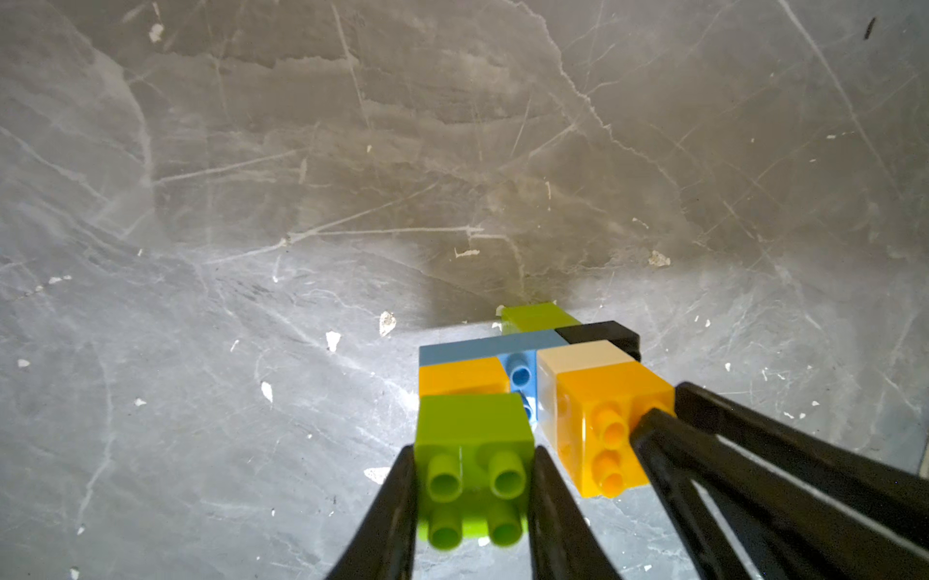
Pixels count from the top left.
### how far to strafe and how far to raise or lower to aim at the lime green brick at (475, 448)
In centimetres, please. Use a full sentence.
The in-plane displacement between the gripper axis and the lime green brick at (475, 448) amounts to 0.2cm right and 1.5cm up.

